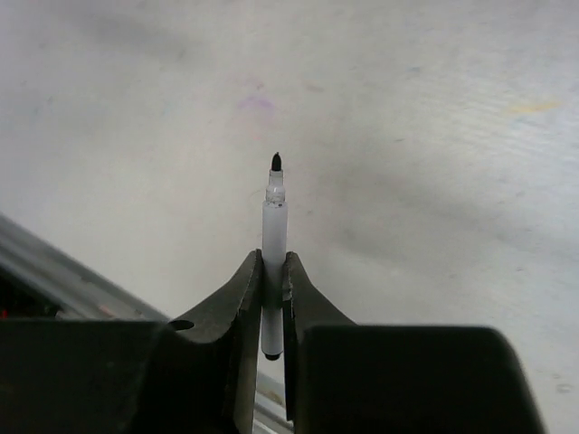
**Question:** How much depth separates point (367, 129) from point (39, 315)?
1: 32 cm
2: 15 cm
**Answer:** 2

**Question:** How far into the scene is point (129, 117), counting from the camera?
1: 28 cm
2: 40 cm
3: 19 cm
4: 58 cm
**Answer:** 1

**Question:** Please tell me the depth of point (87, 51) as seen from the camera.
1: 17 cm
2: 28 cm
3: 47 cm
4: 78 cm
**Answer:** 2

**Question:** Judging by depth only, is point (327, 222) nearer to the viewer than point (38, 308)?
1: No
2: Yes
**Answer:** 2

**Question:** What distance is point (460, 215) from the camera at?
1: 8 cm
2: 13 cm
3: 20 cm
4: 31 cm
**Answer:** 3

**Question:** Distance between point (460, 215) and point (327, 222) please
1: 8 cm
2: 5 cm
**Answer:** 1

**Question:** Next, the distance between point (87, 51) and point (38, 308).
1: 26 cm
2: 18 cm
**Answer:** 1

